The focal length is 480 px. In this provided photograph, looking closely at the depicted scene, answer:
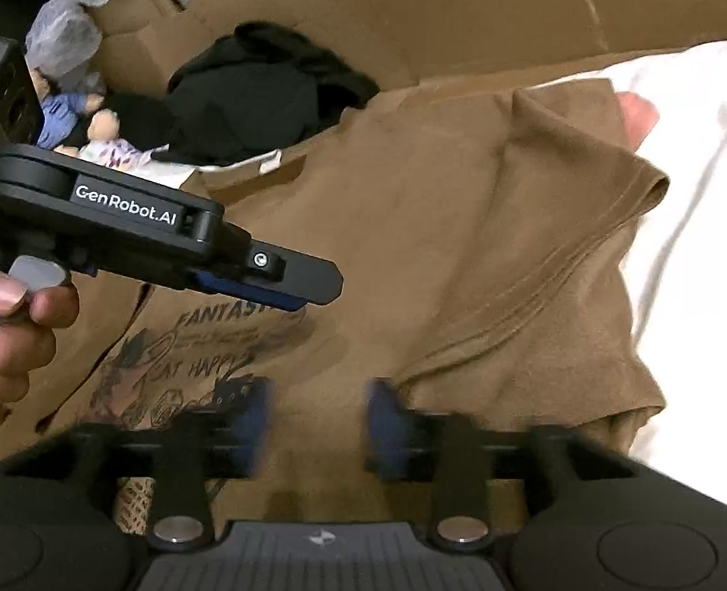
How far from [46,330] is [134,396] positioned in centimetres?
15.3

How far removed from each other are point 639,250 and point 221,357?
241mm

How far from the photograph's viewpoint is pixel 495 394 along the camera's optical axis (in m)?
0.179

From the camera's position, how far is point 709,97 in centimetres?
20.6

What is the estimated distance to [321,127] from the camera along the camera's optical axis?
50.5 centimetres

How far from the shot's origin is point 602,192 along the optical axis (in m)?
0.215

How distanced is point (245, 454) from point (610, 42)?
0.400m

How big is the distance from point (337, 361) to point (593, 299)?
124 mm

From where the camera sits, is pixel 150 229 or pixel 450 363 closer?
pixel 150 229

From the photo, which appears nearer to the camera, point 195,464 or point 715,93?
point 195,464

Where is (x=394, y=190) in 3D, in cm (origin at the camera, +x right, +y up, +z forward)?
(2.1, 6.8, 31.1)

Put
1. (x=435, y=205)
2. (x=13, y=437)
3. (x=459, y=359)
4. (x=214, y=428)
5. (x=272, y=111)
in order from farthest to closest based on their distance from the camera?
(x=272, y=111) > (x=13, y=437) > (x=435, y=205) > (x=459, y=359) > (x=214, y=428)

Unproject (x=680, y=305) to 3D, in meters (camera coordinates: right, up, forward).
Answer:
(0.125, -0.005, 0.160)

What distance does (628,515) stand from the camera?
0.057 metres

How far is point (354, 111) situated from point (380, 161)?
8.3 cm

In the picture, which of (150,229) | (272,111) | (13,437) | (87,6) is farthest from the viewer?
(87,6)

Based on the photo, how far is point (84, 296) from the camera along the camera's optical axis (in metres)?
0.479

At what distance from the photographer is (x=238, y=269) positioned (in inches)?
6.60

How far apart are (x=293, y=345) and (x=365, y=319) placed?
4.4 cm

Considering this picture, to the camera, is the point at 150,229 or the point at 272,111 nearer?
the point at 150,229

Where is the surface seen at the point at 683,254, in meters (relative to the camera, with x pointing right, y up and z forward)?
(0.135, 0.015, 0.170)

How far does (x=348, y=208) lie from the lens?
32.4 cm

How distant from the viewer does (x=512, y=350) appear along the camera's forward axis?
188 millimetres
